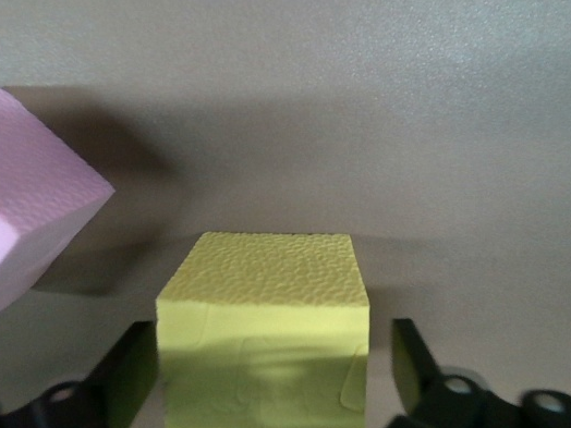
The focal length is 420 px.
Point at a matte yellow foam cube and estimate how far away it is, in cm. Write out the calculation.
Pixel: (264, 313)
Edges: (157, 333), (367, 333)
Size in the image = 367 - 157 = 210 px
Physical size ≈ 5.9 cm
Distance = focal length × physical size / size in the image = 420 × 5.9 / 210 = 11.8 cm
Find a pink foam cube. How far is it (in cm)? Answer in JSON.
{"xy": [24, 193], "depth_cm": 12.8}
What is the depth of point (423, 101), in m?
0.161
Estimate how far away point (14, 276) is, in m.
0.139
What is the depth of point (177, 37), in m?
0.157
